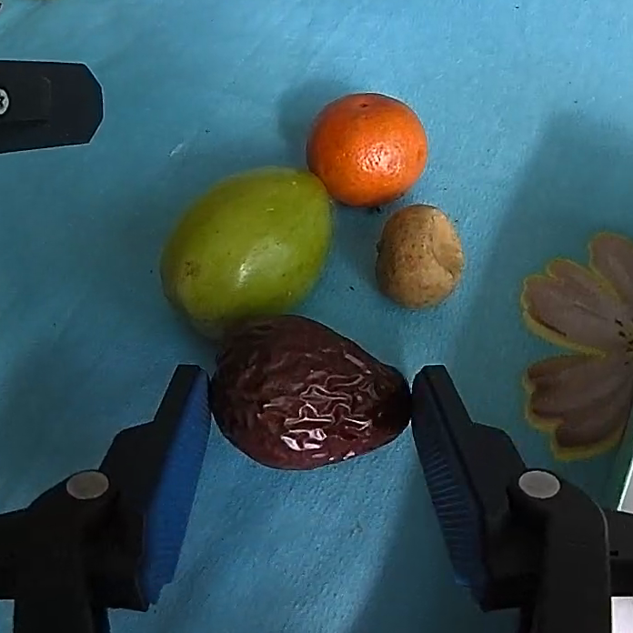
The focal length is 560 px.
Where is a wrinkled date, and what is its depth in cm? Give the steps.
Location: (300, 397)
Edge pixels: (219, 352), (381, 445)
Size in pixels = √((381 - 219)² + (445 - 352)²) = 187 px
Actual size ≈ 4.1 cm
Distance from the camera = focal length · actual size / size in pixels = 560 · 4.1 / 187 = 12.3 cm
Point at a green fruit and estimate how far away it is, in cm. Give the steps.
Location: (245, 254)
Edge pixels: (162, 281), (331, 216)
Size in pixels = √((331 - 162)² + (281 - 216)²) = 181 px
Actual size ≈ 4.6 cm
Distance from the camera = focal length · actual size / size in pixels = 560 · 4.6 / 181 = 14.2 cm
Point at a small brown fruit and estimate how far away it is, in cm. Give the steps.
Location: (422, 257)
Edge pixels: (419, 205), (419, 308)
Size in pixels = 308 - 205 = 103 px
Actual size ≈ 2.7 cm
Distance from the camera = focal length · actual size / size in pixels = 560 · 2.7 / 103 = 14.7 cm
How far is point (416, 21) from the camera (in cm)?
20.8
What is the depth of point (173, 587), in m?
0.113
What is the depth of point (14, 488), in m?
0.128
